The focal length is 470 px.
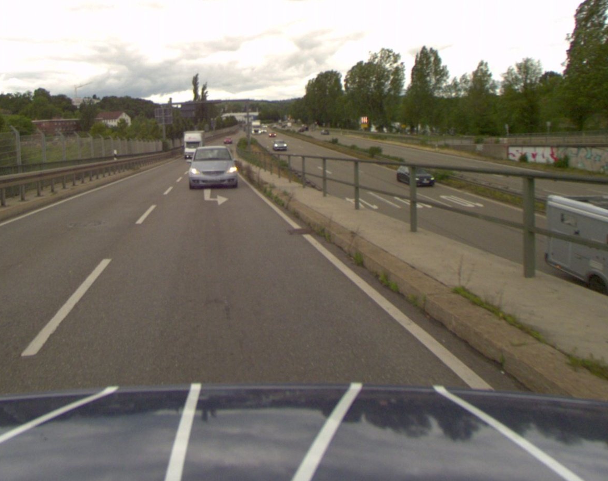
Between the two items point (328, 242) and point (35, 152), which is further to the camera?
point (35, 152)

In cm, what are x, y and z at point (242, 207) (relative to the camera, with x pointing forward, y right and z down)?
(1251, -173, -86)

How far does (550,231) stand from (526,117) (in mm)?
67983

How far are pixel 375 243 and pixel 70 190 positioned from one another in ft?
42.9

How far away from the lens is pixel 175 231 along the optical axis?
9157mm

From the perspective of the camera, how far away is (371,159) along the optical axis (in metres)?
60.1

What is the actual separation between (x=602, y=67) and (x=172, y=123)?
49304mm

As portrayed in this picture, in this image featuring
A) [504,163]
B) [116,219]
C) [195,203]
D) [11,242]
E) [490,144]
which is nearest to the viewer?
[11,242]

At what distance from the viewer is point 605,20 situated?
65.5 meters

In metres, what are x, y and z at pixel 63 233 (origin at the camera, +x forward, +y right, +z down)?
(8.74, -4.78, -0.04)

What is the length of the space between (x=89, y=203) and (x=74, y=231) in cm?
480

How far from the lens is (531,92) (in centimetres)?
7998

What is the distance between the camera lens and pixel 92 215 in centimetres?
1110

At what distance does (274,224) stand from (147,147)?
35.6 m

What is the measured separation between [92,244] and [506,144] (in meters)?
60.6

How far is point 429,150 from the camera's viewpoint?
244ft

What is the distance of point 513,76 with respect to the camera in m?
79.7

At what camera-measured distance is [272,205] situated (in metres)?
12.8

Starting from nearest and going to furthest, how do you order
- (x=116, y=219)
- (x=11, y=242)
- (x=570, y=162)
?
(x=11, y=242)
(x=116, y=219)
(x=570, y=162)

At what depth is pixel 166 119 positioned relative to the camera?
5858 cm

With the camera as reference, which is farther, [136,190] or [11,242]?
[136,190]

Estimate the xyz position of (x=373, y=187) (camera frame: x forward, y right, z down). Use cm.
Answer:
(4011, 506, -443)

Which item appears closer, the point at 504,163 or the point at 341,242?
the point at 341,242
